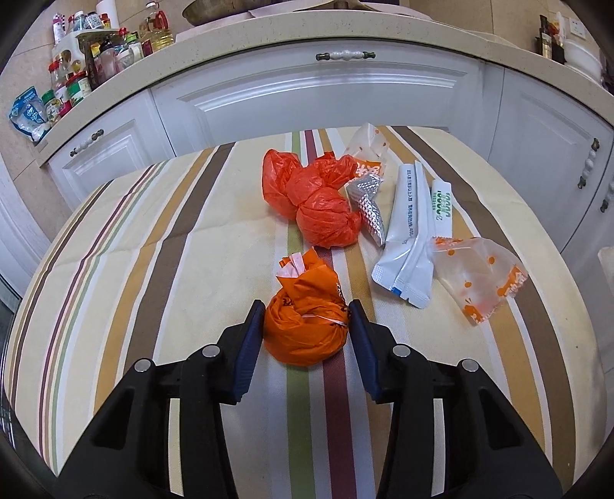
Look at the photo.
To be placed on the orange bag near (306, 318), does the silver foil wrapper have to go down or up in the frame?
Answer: down
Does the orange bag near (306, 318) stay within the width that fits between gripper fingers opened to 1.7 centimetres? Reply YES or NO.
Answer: NO
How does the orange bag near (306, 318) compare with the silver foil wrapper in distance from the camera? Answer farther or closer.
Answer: closer
